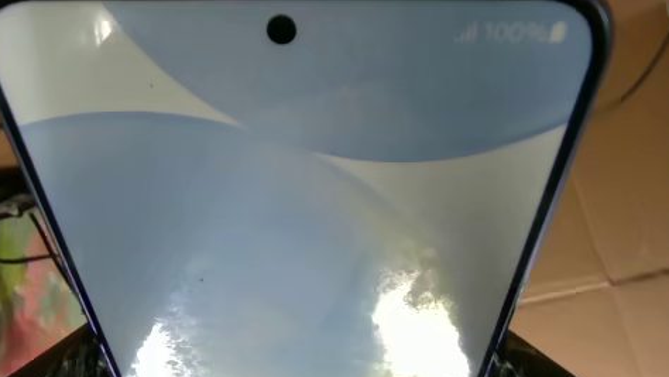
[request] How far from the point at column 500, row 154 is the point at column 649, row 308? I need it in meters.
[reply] 0.980 m
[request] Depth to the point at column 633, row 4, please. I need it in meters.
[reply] 0.713 m
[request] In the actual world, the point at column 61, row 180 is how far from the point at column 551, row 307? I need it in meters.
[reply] 0.977 m
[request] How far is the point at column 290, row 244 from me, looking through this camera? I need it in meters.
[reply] 0.074 m
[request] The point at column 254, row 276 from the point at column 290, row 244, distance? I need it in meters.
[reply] 0.009 m
